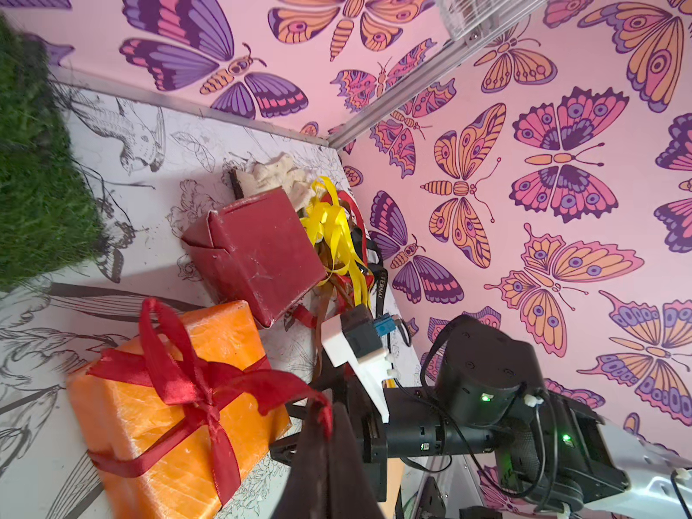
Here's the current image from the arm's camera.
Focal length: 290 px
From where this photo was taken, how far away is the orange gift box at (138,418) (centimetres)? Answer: approximately 18.8 centimetres
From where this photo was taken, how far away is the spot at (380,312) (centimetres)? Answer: approximately 67.4 centimetres
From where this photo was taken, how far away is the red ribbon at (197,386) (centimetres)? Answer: approximately 19.8 centimetres
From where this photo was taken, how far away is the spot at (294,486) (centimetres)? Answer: approximately 6.2 centimetres
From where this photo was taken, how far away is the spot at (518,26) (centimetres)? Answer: approximately 58.4 centimetres
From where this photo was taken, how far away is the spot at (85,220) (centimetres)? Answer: approximately 25.5 centimetres
